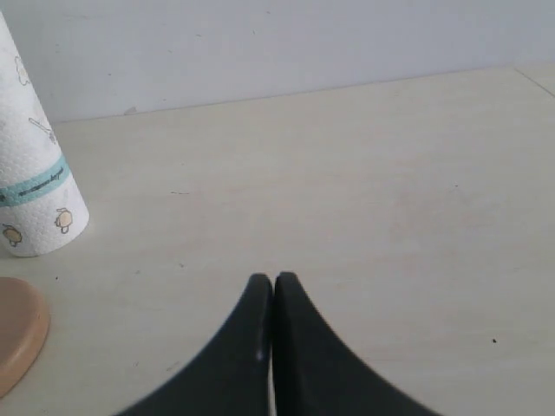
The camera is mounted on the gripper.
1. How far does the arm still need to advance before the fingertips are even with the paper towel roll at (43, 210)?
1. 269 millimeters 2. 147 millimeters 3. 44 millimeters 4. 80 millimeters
1
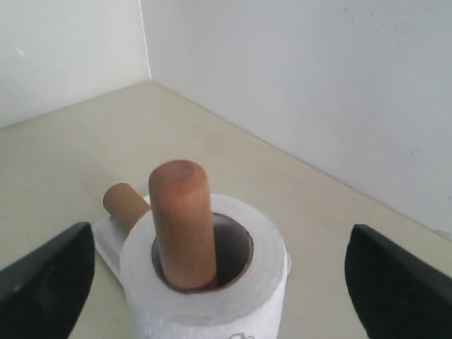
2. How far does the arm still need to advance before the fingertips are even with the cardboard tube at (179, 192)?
17 millimeters.
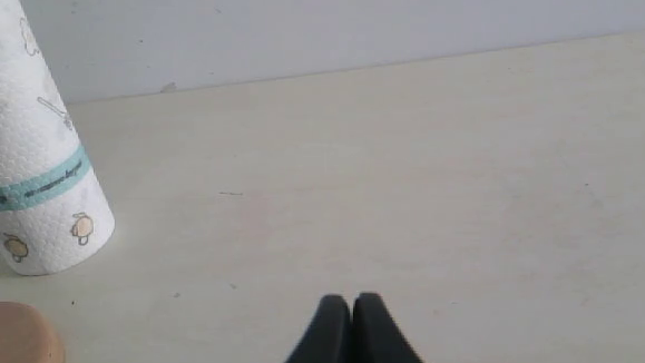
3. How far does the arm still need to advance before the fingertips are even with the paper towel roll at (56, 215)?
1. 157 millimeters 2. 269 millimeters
2
